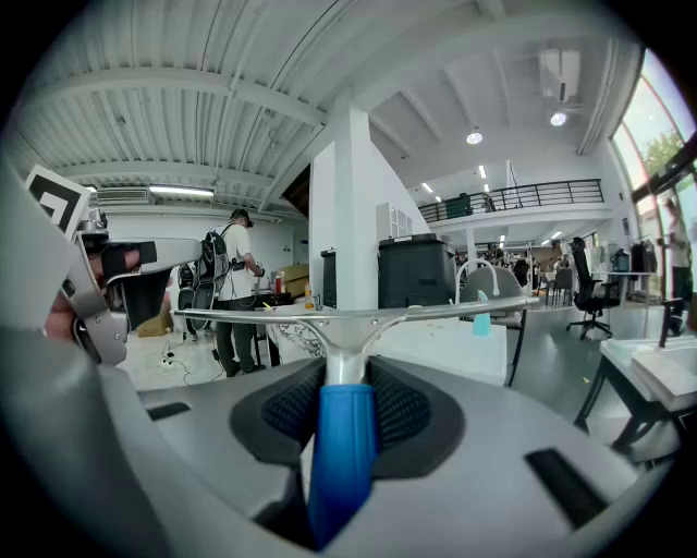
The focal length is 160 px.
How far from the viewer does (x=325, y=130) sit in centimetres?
143.1

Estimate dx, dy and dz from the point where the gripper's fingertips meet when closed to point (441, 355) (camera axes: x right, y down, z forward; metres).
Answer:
(0.353, 0.241, 0.419)

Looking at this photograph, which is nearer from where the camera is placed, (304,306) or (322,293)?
(304,306)

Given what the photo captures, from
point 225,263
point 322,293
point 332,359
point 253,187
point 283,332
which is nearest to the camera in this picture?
point 332,359

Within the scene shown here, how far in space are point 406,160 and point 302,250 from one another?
553.4 cm

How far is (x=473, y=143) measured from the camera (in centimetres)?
356.3

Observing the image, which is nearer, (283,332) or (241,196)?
(283,332)

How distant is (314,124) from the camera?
1373 millimetres

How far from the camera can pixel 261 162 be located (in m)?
2.16

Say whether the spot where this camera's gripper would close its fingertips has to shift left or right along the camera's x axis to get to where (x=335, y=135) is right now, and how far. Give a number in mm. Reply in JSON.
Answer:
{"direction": "left", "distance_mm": 98}

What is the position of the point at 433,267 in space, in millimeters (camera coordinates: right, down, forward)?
(562, -58, 1002)

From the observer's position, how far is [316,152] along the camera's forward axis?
179.5 cm

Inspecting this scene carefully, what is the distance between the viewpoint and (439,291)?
989mm

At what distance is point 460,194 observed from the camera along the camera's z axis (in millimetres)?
5138

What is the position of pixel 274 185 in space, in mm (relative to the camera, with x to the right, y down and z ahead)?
(-1280, -1591, 2538)

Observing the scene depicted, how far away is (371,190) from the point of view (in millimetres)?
1190

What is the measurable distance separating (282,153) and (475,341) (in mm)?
2961

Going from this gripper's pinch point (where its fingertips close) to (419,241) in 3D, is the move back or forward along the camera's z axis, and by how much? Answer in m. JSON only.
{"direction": "forward", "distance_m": 0.921}

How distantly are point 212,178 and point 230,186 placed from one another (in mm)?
827

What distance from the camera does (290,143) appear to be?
184.0cm

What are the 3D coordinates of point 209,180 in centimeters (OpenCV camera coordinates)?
(-222.5, -154.7, 195.3)

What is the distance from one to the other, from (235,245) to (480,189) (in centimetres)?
731.1

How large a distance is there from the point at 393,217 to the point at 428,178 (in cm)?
463.0

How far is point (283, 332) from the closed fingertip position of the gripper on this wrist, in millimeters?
937

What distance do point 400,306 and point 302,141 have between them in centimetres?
217.2

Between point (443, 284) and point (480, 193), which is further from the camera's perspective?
point (480, 193)

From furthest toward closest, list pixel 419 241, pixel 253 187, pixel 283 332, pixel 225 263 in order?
pixel 253 187
pixel 225 263
pixel 419 241
pixel 283 332
